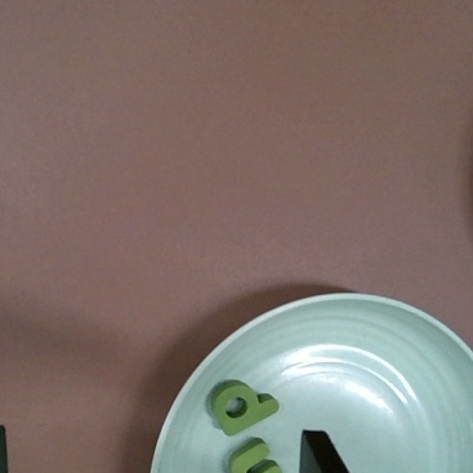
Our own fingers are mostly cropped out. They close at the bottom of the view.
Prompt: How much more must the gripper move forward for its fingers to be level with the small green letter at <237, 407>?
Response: 3.9 in

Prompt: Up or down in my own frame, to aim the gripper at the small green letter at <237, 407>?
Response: down

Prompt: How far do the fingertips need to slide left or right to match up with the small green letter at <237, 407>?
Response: right 1.5 in

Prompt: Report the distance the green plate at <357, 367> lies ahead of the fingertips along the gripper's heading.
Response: 4.4 in

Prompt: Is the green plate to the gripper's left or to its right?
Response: right

